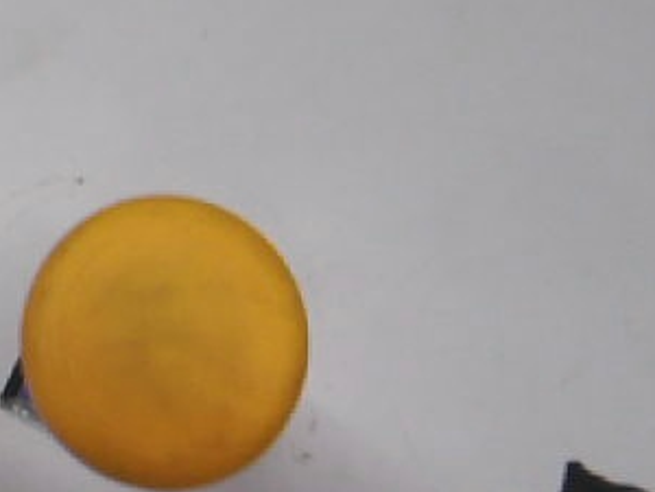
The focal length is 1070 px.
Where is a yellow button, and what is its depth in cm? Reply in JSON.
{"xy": [162, 337], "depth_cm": 13.8}
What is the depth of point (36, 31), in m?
0.220
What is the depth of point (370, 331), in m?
0.220
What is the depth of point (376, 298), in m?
0.221
